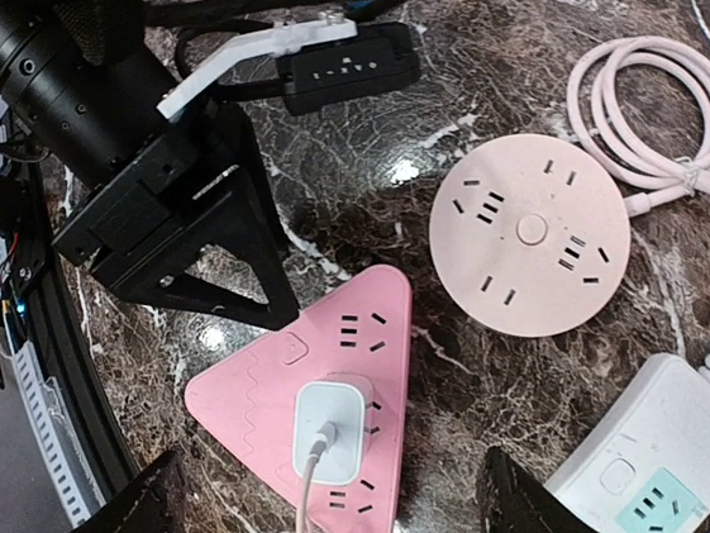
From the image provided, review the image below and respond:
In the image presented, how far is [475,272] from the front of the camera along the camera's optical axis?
19.9 cm

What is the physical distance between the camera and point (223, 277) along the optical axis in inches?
10.94

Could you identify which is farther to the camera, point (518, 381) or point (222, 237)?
point (518, 381)

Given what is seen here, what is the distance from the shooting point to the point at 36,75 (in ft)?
0.353

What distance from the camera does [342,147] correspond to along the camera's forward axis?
26.5cm

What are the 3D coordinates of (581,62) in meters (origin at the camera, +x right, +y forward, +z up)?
(0.138, 0.217, 0.121)

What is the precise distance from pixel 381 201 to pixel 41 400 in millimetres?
359

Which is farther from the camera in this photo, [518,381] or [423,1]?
[423,1]

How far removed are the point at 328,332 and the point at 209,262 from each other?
118mm

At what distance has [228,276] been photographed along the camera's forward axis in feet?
0.907

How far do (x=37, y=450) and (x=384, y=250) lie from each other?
381 mm

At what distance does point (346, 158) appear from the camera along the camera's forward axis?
263mm

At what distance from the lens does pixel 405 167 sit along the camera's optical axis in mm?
250

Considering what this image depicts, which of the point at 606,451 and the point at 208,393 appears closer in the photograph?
the point at 606,451

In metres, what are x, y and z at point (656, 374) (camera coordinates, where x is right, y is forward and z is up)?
(0.140, 0.164, -0.050)

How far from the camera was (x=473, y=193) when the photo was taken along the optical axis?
0.673 feet

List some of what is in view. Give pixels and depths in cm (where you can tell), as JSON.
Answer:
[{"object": "pink triangular socket", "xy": [242, 394], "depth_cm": 21.0}, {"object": "white plug", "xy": [332, 437]}]

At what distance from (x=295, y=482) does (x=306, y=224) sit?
15.0 centimetres
